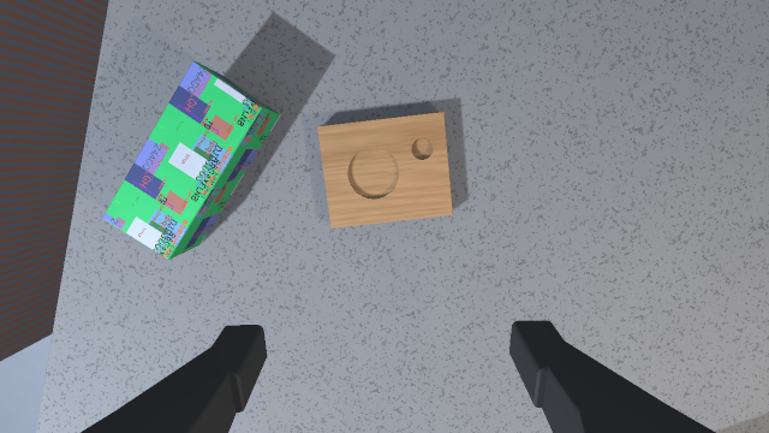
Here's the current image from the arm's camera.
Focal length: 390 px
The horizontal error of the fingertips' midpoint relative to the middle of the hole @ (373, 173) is 33 millimetres.
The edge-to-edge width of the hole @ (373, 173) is 45 millimetres.
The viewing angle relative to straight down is 9°.
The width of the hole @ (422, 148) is 18 millimetres.
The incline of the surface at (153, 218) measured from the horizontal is 0°.
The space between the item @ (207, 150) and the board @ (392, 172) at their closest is 36 millimetres.
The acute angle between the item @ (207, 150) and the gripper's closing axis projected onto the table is 55°.
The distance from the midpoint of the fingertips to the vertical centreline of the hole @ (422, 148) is 62 millimetres.
